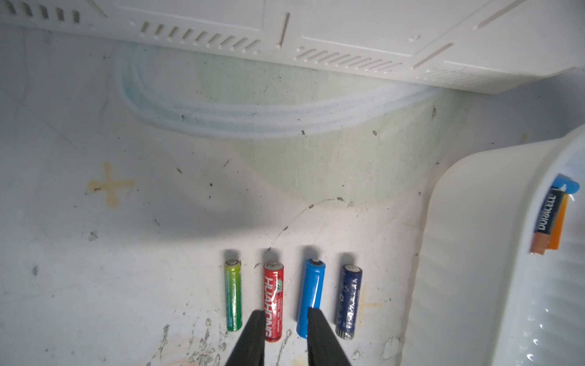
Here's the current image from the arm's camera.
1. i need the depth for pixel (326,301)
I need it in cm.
15.1 centimeters
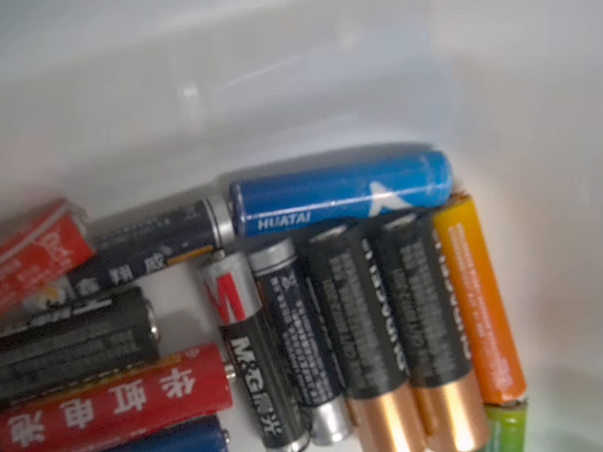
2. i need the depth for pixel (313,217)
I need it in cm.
10.0 centimeters
